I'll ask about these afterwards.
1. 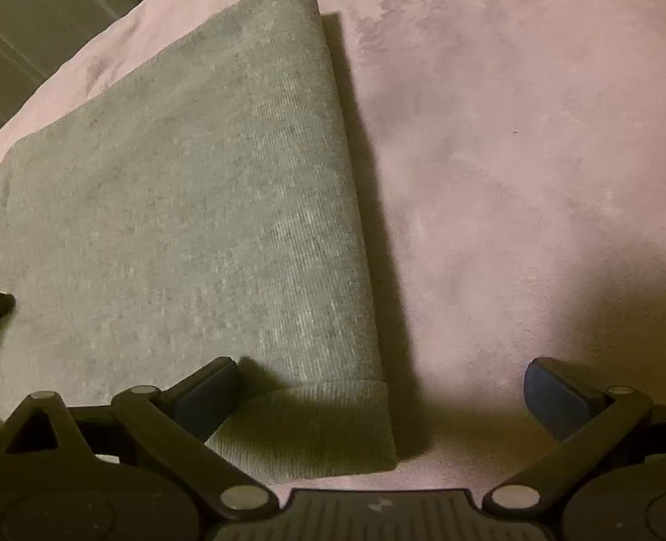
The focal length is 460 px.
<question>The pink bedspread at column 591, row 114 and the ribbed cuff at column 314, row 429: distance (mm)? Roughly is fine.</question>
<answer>164 millimetres.</answer>
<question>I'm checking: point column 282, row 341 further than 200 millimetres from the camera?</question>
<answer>No.</answer>
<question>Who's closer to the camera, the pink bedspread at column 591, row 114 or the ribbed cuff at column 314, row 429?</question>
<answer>The ribbed cuff.</answer>
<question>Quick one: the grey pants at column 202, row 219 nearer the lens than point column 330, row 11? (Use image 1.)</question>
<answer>Yes.</answer>
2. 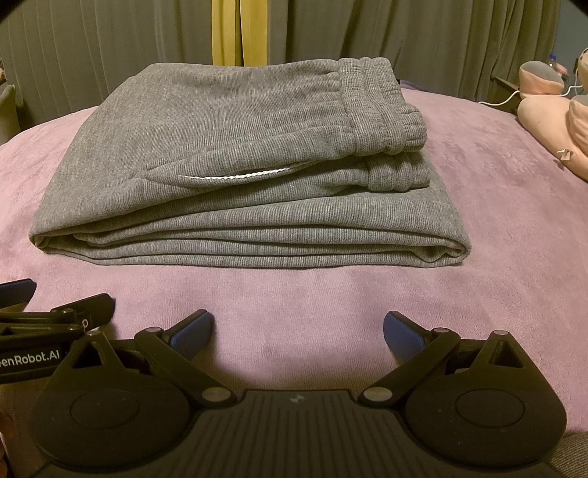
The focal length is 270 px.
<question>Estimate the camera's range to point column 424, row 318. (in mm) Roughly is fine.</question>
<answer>143 millimetres.</answer>
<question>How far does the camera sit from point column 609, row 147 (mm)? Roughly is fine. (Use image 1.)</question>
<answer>155 millimetres.</answer>
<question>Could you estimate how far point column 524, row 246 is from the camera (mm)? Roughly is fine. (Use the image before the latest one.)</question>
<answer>160 millimetres.</answer>
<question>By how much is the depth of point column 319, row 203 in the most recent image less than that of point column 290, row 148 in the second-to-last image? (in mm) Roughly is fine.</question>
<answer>36 millimetres.</answer>
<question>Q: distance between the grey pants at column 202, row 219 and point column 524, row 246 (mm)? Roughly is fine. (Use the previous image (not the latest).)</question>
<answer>128 millimetres.</answer>
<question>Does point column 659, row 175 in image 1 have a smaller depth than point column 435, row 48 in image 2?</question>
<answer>Yes.</answer>
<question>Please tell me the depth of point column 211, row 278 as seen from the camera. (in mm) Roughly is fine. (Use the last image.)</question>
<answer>164 millimetres.</answer>
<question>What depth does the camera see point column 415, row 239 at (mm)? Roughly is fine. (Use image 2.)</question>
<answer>155 millimetres.</answer>
